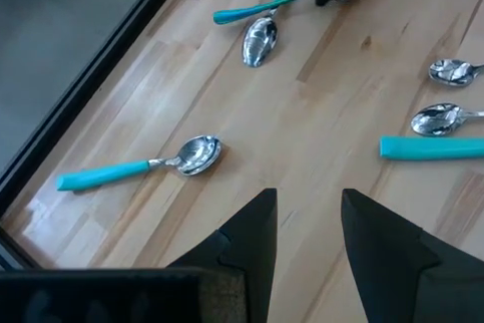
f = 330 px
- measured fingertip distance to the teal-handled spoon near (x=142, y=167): 0.277 metres
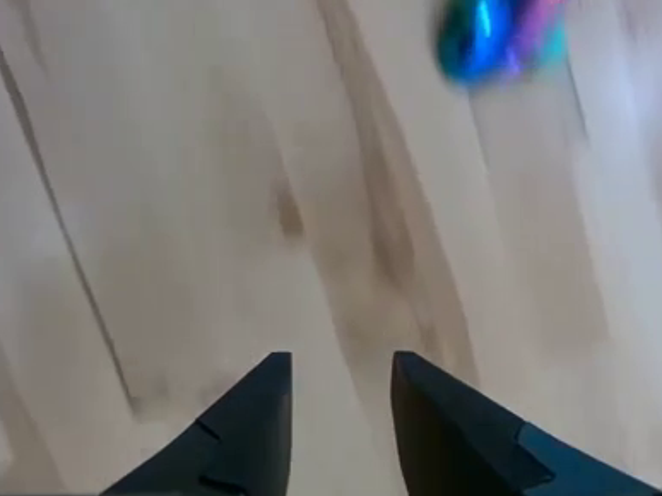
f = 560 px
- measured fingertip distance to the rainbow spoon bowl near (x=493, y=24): 0.188 metres
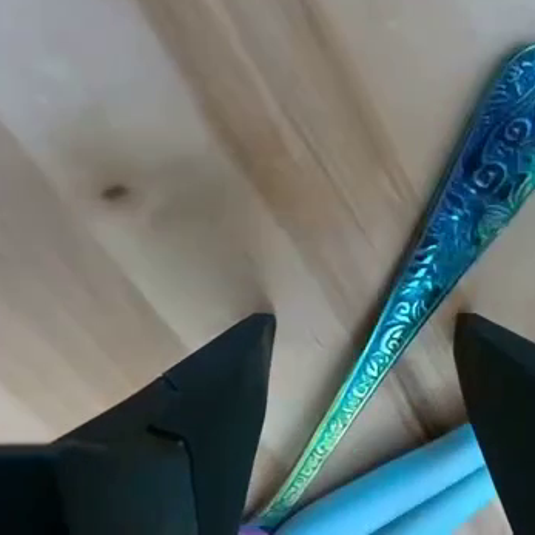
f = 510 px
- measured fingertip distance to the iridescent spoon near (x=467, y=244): 0.030 metres
